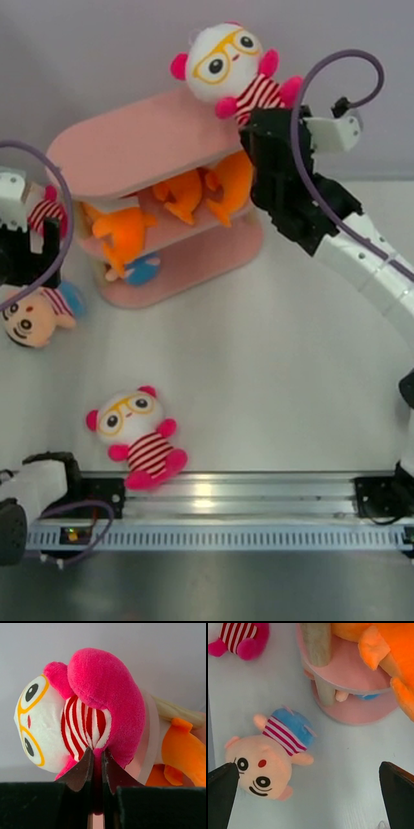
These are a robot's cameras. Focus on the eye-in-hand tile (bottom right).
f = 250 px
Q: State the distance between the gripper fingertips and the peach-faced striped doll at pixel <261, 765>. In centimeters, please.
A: around 25.8 cm
